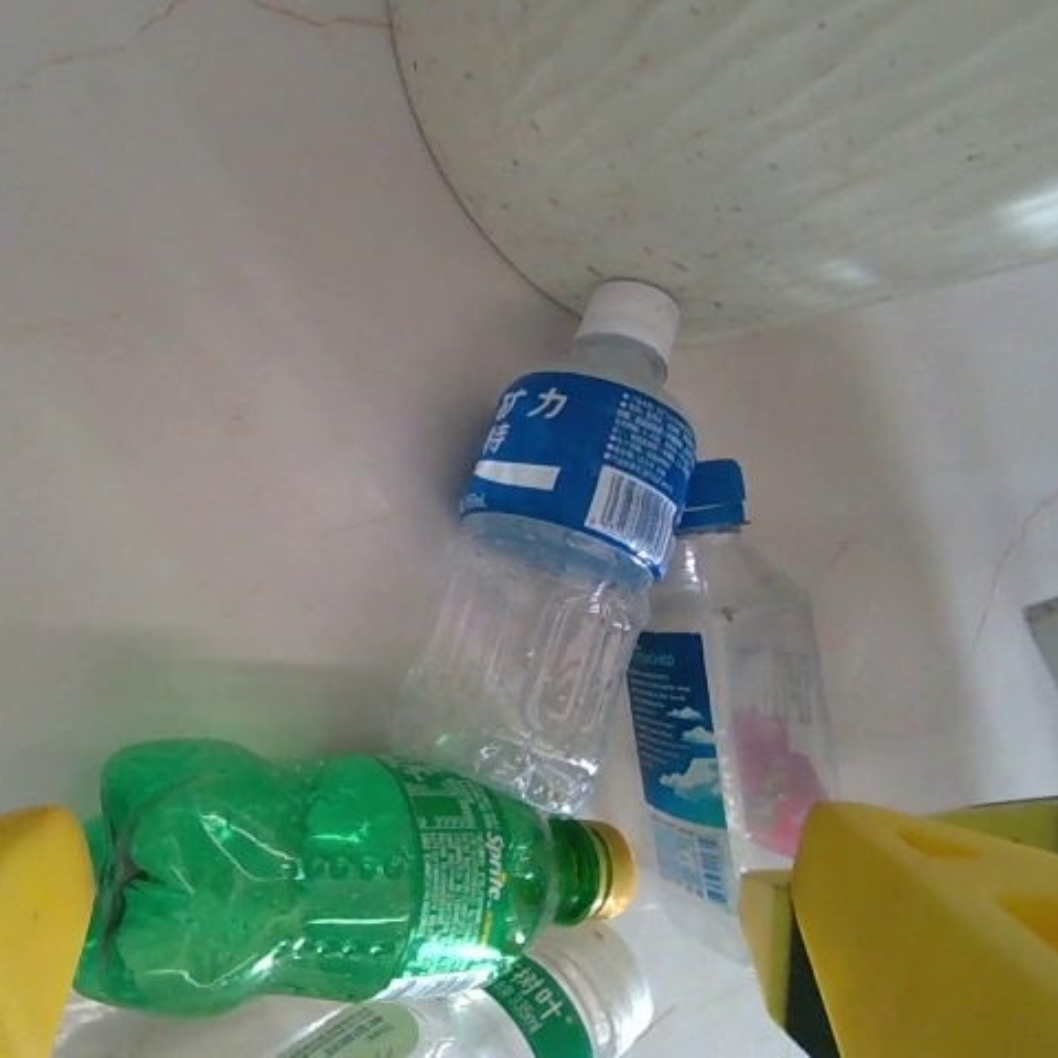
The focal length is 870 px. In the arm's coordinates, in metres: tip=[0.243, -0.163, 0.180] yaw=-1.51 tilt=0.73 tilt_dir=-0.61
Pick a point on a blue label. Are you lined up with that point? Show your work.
Blue label: at (585, 452)
Spot straight below the gripper: (147, 713)
Gap right in the image ≈ 0.104 m
Gap up in the image ≈ 0.070 m
Image right, in the arm's axes = (cos(yaw), sin(yaw)) = (cos(-1.51), sin(-1.51)) = (0.061, -0.998)
Image up, in the arm's axes = (-sin(yaw), cos(yaw)) = (0.998, 0.061)
Move = gap right * image right + gap up * image up = 0.104 * (0.061, -0.998) + 0.070 * (0.998, 0.061) = (0.076, -0.100) m
Goal = tip + move = (0.243, -0.163) + (0.076, -0.100) = (0.319, -0.263) m
Length of the move = sqrt(0.076^2 + (-0.100)^2) = 0.126 m
Lined up (within 0.02 m)? 0.126 >= 0.02, so no
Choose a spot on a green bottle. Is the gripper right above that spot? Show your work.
Green bottle: at (349, 880)
Spot straight below the gripper: (147, 713)
Gap right in the image ≈ 0.034 m
Gap up in the image ≈ -0.034 m
Image right, in the arm's axes = (cos(yaw), sin(yaw)) = (cos(-1.51), sin(-1.51)) = (0.061, -0.998)
Image up, in the arm's axes = (-sin(yaw), cos(yaw)) = (0.998, 0.061)
Move = gap right * image right + gap up * image up = 0.034 * (0.061, -0.998) + (-0.034) * (0.998, 0.061) = (-0.032, -0.036) m
Goal = tip + move = (0.243, -0.163) + (-0.032, -0.036) = (0.211, -0.199) m
Length of the move = sqrt((-0.032)^2 + (-0.036)^2) = 0.048 m
Lined up (within 0.02 m)? 0.048 >= 0.02, so no
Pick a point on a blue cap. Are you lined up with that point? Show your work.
Blue cap: at (717, 483)
Spot straight below the gripper: (147, 713)
Gap right in the image ≈ 0.175 m
Gap up in the image ≈ 0.068 m
Image right, in the arm's axes = (cos(yaw), sin(yaw)) = (cos(-1.51), sin(-1.51)) = (0.061, -0.998)
Image up, in the arm's axes = (-sin(yaw), cos(yaw)) = (0.998, 0.061)
Move = gap right * image right + gap up * image up = 0.175 * (0.061, -0.998) + 0.068 * (0.998, 0.061) = (0.079, -0.171) m
Goal = tip + move = (0.243, -0.163) + (0.079, -0.171) = (0.322, -0.334) m
Length of the move = sqrt(0.079^2 + (-0.171)^2) = 0.188 m
Lined up (within 0.02 m)? 0.188 >= 0.02, so no
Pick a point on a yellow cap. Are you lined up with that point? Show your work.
Yellow cap: at (618, 860)
Spot straight below the gripper: (147, 713)
Gap right in the image ≈ 0.134 m
Gap up in the image ≈ -0.050 m
Image right, in the arm's axes = (cos(yaw), sin(yaw)) = (cos(-1.51), sin(-1.51)) = (0.061, -0.998)
Image up, in the arm's axes = (-sin(yaw), cos(yaw)) = (0.998, 0.061)
Move = gap right * image right + gap up * image up = 0.134 * (0.061, -0.998) + (-0.050) * (0.998, 0.061) = (-0.042, -0.137) m
Goal = tip + move = (0.243, -0.163) + (-0.042, -0.137) = (0.201, -0.300) m
Length of the move = sqrt((-0.042)^2 + (-0.137)^2) = 0.143 m
Lined up (within 0.02 m)? 0.143 >= 0.02, so no
